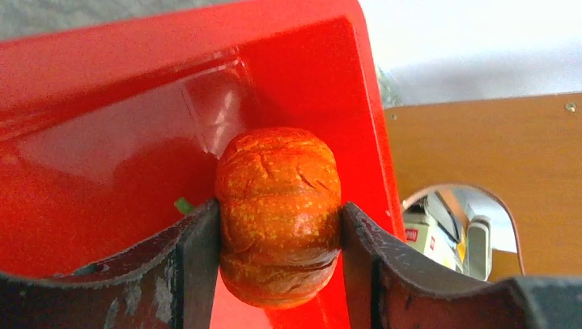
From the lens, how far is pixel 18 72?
69 millimetres

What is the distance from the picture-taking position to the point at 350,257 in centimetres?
12.4

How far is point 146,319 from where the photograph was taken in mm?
71

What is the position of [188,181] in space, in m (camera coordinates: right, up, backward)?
(-0.052, -0.009, -0.179)

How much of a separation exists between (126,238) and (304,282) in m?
0.083

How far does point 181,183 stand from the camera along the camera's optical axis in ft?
0.579

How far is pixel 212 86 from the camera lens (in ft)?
0.616

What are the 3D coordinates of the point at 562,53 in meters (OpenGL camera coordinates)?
(0.218, 0.089, -0.273)

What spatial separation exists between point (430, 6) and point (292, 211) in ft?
0.757

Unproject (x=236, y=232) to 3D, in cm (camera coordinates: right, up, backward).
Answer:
(-1.9, -2.4, -12.5)

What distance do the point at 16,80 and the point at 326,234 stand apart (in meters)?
0.098

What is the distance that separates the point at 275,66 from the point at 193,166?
0.228 feet

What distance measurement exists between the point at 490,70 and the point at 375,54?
0.344 feet

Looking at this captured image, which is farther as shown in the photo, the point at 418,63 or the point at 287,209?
the point at 418,63

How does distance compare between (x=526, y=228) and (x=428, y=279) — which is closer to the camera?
(x=428, y=279)

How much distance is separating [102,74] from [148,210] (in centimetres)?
9.6

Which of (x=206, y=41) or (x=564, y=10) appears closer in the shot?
(x=206, y=41)

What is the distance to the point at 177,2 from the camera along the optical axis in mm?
175

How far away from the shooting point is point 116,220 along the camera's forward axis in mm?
152

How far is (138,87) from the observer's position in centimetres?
15.6

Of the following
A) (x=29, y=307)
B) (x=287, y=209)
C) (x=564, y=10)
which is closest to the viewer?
(x=29, y=307)

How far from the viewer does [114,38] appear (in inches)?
3.21

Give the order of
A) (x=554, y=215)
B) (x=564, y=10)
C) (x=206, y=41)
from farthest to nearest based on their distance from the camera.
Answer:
(x=564, y=10) > (x=554, y=215) > (x=206, y=41)
